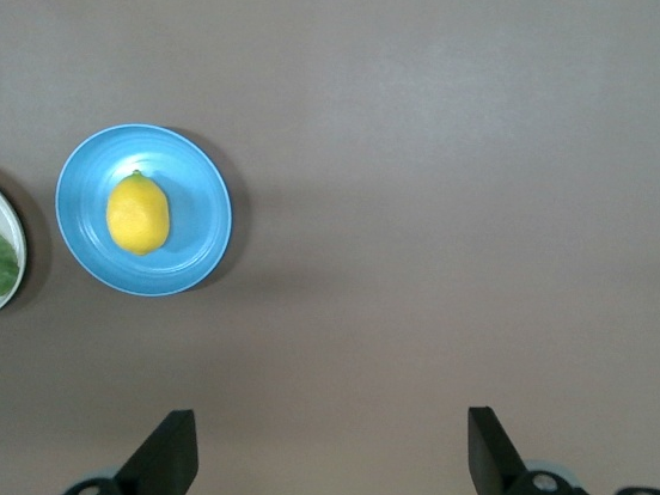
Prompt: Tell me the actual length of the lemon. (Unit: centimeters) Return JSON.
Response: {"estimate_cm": 9}

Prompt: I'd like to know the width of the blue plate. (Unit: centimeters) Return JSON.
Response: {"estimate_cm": 20}

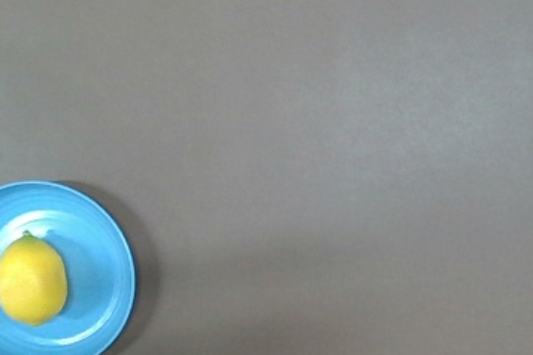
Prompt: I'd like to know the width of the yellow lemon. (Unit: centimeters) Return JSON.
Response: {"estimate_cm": 8}

